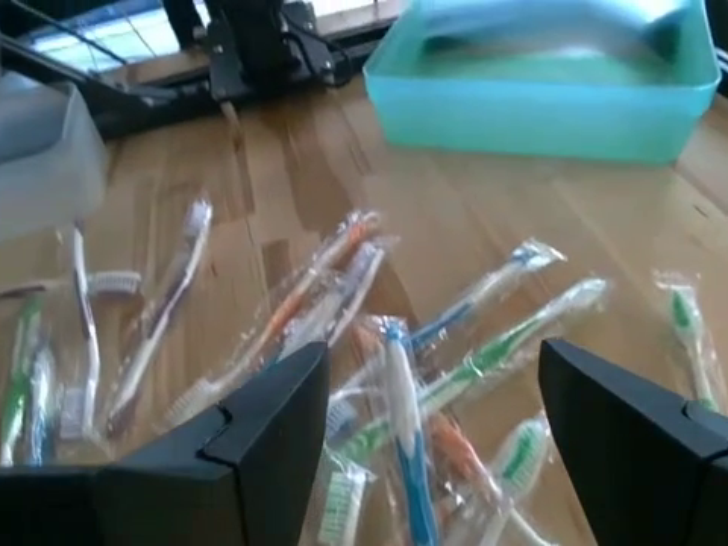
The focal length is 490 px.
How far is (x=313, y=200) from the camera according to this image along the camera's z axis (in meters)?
0.392

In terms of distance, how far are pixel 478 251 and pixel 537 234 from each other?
0.043m

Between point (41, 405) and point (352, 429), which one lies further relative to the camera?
point (41, 405)

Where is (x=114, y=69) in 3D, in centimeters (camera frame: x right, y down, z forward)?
(-30.5, -25.0, 61.8)

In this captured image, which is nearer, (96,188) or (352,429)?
(352,429)

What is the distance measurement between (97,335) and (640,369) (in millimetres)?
330

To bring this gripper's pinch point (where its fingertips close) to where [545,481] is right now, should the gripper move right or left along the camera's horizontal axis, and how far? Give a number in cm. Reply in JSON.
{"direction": "right", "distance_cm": 6.7}

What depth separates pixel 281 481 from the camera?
75mm

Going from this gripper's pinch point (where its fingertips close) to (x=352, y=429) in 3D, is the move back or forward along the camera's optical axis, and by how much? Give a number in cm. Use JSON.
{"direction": "forward", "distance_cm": 13.4}

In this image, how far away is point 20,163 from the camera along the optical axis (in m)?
0.381

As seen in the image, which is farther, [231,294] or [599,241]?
[231,294]

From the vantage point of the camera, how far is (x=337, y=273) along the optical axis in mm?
325

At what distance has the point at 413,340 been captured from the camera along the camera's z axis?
0.283m

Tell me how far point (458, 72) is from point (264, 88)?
0.637ft

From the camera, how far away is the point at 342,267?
331 millimetres

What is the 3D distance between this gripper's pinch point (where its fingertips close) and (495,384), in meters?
0.166

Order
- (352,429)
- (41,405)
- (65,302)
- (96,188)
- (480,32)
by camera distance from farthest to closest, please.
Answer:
(480,32), (96,188), (65,302), (41,405), (352,429)

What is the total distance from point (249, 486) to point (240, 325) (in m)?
0.266

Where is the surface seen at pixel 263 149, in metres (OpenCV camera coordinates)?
(-0.091, -0.112, 0.452)

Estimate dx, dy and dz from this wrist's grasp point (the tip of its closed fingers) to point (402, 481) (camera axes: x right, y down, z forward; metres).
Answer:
(0.000, 0.079, 0.120)

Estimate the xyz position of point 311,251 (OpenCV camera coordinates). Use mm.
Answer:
(-36, -16, 354)

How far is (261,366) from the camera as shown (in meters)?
0.291

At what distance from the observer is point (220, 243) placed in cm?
37.8

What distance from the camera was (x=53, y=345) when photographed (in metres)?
0.329

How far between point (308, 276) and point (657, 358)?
0.698 feet

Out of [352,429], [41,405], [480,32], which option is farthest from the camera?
[480,32]

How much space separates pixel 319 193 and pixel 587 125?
0.686 ft
